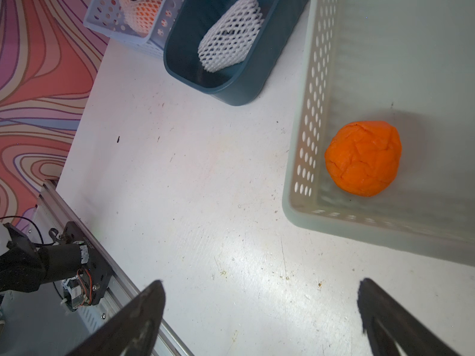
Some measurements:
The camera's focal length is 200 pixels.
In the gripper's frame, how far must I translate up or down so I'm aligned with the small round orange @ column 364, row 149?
0.030m up

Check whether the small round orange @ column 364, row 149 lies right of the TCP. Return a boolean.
True

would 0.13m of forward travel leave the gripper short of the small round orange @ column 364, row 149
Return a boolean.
False

